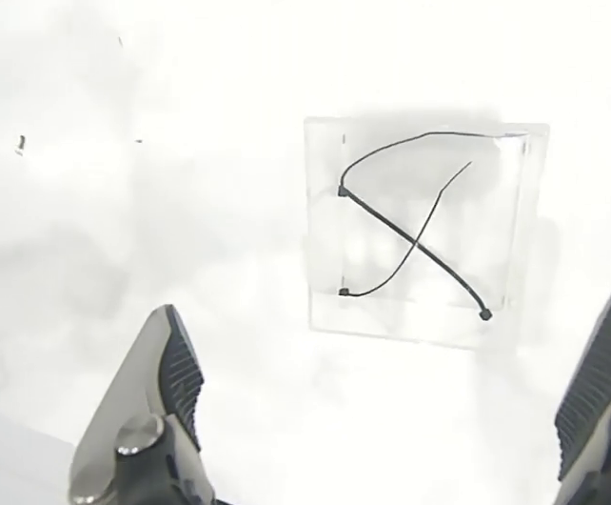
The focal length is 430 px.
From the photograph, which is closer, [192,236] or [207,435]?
[192,236]

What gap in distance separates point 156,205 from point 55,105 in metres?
0.074

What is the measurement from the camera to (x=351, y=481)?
0.858 ft

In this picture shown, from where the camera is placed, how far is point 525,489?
0.218 metres

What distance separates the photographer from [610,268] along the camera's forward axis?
0.573 feet

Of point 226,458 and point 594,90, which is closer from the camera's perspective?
point 594,90

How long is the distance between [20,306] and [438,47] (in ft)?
1.015

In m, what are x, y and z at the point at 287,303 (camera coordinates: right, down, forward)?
(-0.007, 0.030, 0.246)

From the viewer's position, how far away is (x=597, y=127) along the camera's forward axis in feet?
0.538

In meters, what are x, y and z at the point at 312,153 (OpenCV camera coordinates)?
(0.006, -0.048, 0.217)

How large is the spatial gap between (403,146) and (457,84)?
0.118 ft

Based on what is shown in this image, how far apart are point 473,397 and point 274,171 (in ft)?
0.531

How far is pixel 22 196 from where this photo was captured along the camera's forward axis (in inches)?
11.61

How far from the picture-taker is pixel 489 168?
0.186m

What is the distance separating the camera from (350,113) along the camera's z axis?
20.5 cm

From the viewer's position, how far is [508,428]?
0.699 feet

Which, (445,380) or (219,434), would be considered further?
(219,434)

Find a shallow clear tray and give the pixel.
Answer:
(318, 227)
